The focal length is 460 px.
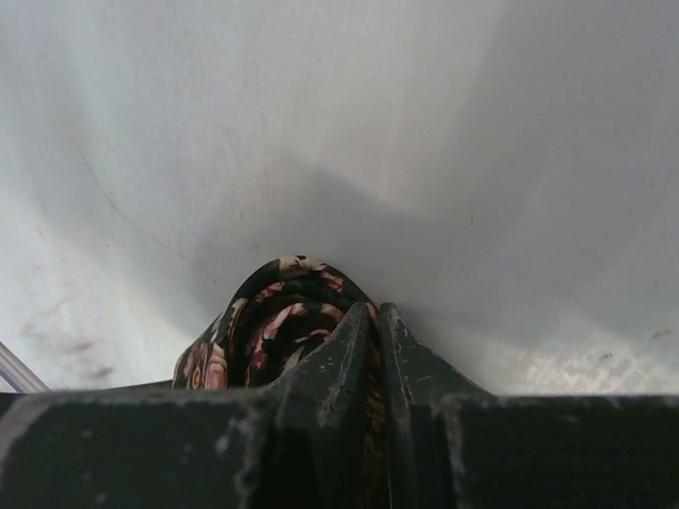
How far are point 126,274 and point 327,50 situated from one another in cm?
18.1

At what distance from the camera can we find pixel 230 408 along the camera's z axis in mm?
34

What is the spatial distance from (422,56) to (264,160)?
0.066m

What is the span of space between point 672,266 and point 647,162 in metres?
0.024

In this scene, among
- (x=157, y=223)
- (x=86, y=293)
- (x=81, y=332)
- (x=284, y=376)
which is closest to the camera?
(x=284, y=376)

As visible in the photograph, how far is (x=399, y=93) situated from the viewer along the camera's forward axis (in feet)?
0.374

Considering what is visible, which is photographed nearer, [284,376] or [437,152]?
[284,376]

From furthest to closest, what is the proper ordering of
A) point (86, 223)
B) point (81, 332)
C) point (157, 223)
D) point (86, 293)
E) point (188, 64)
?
point (81, 332) > point (86, 293) > point (86, 223) > point (157, 223) > point (188, 64)

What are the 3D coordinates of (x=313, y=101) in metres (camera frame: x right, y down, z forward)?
(-0.007, -0.043, 0.130)

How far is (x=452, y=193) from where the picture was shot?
117 millimetres

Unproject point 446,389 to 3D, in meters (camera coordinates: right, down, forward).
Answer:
(0.018, 0.023, 0.076)

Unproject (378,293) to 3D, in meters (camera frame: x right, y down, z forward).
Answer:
(0.013, 0.013, 0.148)

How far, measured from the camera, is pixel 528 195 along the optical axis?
10.5 centimetres

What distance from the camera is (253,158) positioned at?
15.5 centimetres

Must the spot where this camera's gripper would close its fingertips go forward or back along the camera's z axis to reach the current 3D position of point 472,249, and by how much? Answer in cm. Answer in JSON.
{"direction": "back", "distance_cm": 2.8}

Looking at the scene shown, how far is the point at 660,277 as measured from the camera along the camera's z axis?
0.313 ft

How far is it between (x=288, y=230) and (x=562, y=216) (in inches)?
3.57

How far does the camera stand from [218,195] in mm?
175

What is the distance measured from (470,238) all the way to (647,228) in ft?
0.135

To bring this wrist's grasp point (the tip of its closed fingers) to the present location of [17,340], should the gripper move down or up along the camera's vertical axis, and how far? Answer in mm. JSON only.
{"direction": "down", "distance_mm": 65}

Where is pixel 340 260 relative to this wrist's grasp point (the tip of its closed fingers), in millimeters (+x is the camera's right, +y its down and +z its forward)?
(-11, -16, 3)

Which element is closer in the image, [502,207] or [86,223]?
[502,207]

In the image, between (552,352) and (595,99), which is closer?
(595,99)

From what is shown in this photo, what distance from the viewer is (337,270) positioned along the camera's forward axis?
0.154 m

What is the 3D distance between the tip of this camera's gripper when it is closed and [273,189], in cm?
5.2

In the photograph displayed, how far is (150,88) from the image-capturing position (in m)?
0.171
